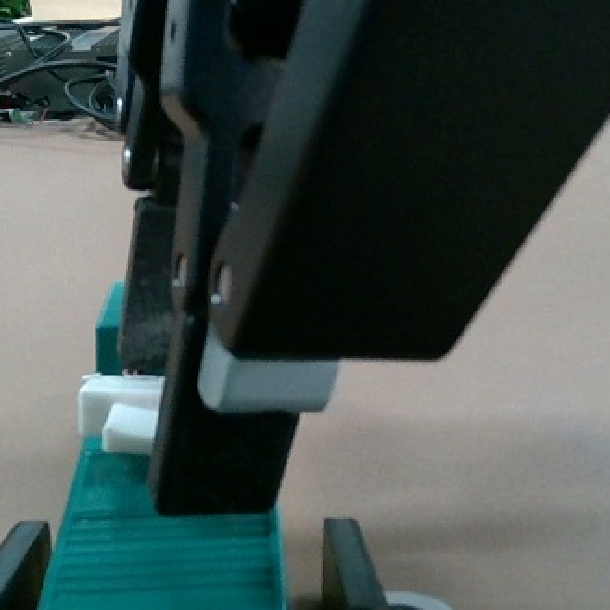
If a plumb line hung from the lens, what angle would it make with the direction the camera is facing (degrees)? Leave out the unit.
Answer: 63
